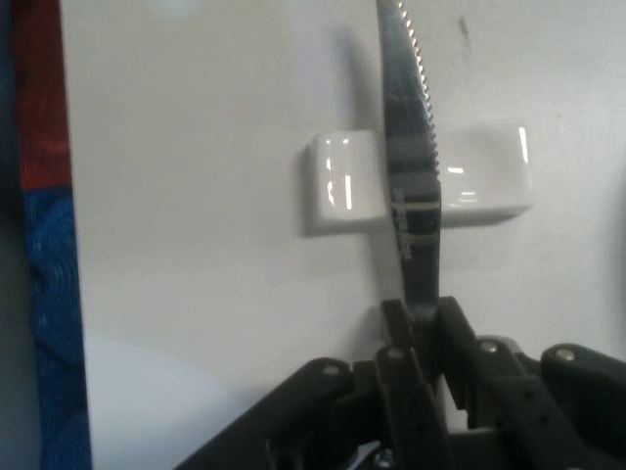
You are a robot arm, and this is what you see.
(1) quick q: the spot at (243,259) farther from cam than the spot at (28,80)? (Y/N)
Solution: N
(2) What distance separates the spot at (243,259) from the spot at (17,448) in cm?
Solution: It comes to 31.5 centimetres.
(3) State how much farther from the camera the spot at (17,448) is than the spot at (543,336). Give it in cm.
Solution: Just about 21.4 centimetres.
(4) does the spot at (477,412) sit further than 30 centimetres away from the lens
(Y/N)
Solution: N
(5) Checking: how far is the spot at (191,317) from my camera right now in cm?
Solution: 21.4 centimetres or so.
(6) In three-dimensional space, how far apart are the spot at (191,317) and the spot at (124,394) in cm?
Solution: Around 3.5 centimetres.
